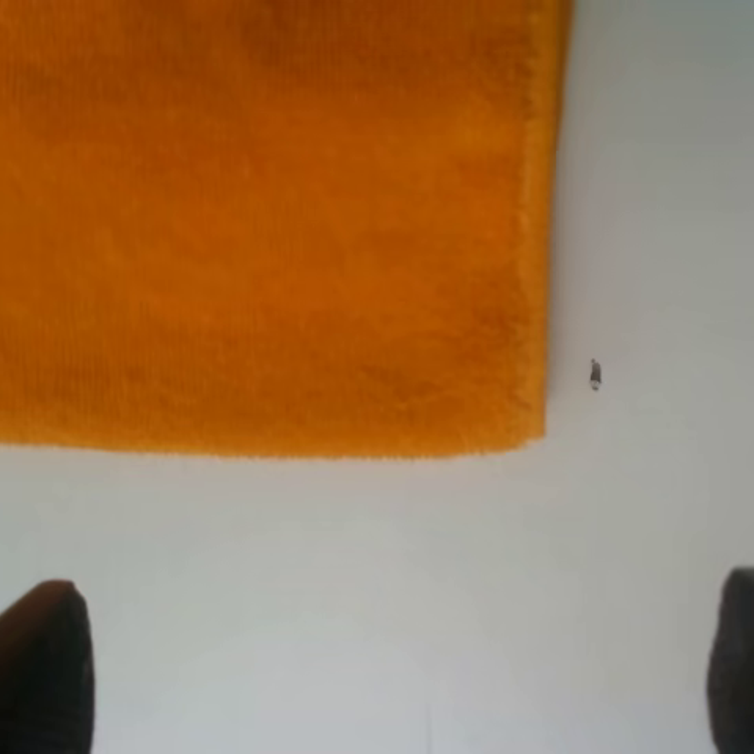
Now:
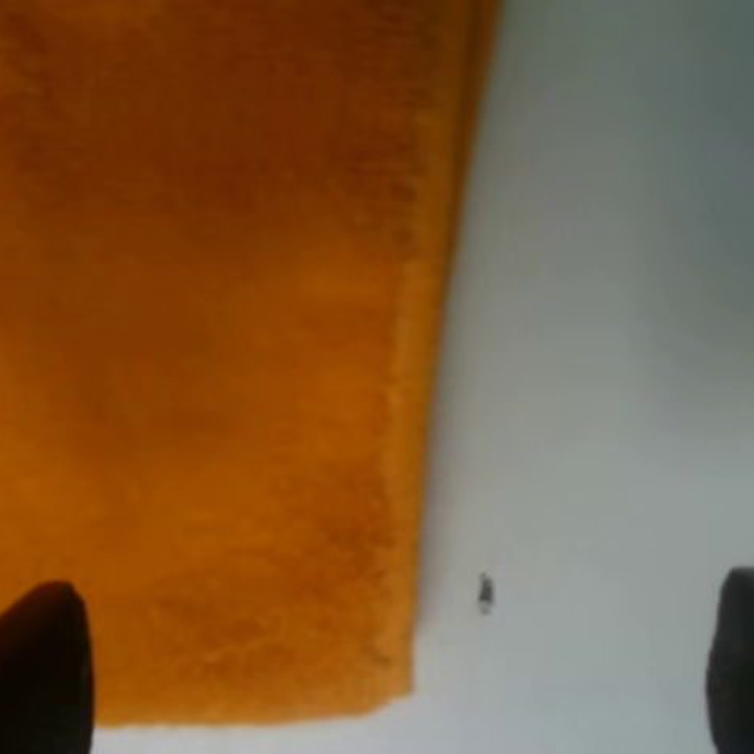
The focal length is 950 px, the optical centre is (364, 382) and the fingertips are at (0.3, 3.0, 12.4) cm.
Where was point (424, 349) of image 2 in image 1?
[544, 184]
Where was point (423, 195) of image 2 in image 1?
[537, 72]
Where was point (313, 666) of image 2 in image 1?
[474, 410]
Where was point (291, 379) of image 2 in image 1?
[451, 209]
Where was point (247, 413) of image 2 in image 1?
[420, 235]
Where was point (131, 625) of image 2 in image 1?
[346, 386]
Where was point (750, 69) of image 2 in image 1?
out of view
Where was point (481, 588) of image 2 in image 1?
[592, 370]
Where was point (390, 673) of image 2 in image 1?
[530, 415]
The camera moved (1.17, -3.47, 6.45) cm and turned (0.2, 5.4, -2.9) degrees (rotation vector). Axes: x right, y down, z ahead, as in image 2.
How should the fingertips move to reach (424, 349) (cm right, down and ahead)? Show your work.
Match in image 1: (544, 184)
Lens distortion: small
With the camera's turn undone = (544, 184) rotated by (-0.2, -5.4, 2.9) degrees = (462, 197)
Shift in y = 197 − 349 = -152 px
Pixels from centre = 197 − 382 = -185 px
Depth = (focal length × move down − pixels from centre × move ahead) ÷ shift = (950 × (-3.47) − (-185) × 6.45) ÷ (-152) = (-3296.5 − (-1193.25)) ÷ (-152) = -2103.25 ÷ (-152) = 13.8 cm
Right of the camera = (x − centre x) × depth ÷ focal length = (424 − 364) × 13.8 ÷ 950 = 0.9 cm
Down from the camera = (y − centre y) × depth ÷ focal length = (349 − 382) × 13.8 ÷ 950 = -0.5 cm
Offset = (right, down, depth) − fingertips = (0.9, -0.5, 13.8) − (0.3, 3.0, 12.4) = (0.6, -3.5, 1.4) cm
Between the fingers? no
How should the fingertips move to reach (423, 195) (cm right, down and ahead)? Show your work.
Match in image 1: (537, 72)
Lens distortion: small
With the camera's turn undone = (537, 72) rotated by (-0.2, -5.4, 2.9) degrees = (461, 87)
Shift in y = 87 − 195 = -108 px
Pixels from centre = 87 − 382 = -295 px
Depth = (focal length × move down − pixels from centre × move ahead) ÷ shift = (950 × (-3.47) − (-295) × 6.45) ÷ (-108) = (-3296.5 − (-1902.75)) ÷ (-108) = -1393.75 ÷ (-108) = 12.9 cm
Right of the camera = (x − centre x) × depth ÷ focal length = (423 − 364) × 12.9 ÷ 950 = 0.8 cm
Down from the camera = (y − centre y) × depth ÷ focal length = (195 − 382) × 12.9 ÷ 950 = -2.5 cm
Offset = (right, down, depth) − fingertips = (0.8, -2.5, 12.9) − (0.3, 3.0, 12.4) = (0.5, -5.5, 0.5) cm
Between the fingers? no
